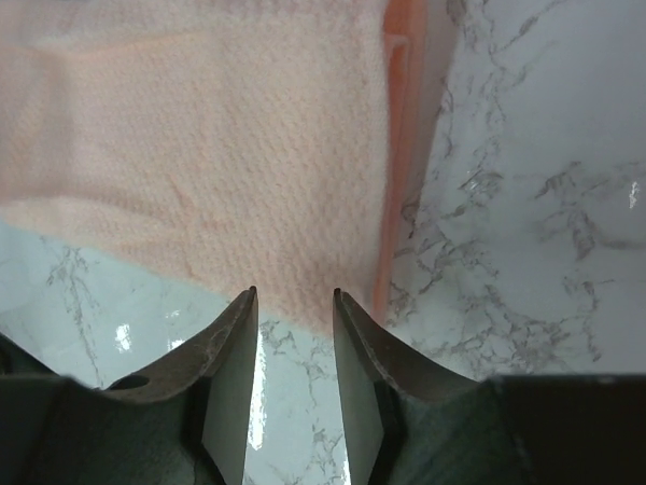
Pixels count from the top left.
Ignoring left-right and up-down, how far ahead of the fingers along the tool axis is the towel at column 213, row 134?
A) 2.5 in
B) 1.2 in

A) 2.5 in

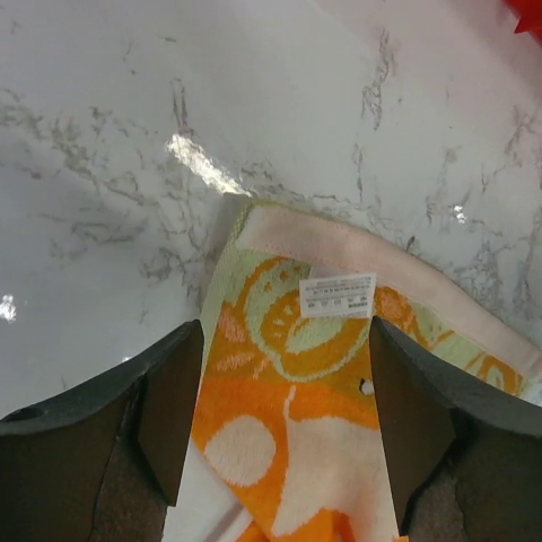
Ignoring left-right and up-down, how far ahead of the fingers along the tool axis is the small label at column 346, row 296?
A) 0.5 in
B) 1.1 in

B) 1.1 in

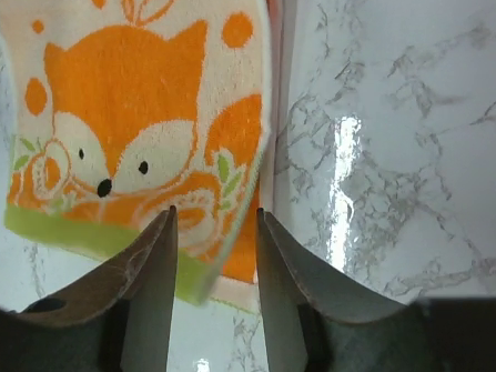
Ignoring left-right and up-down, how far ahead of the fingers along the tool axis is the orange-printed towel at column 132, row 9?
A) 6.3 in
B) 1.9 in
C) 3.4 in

A) 6.3 in

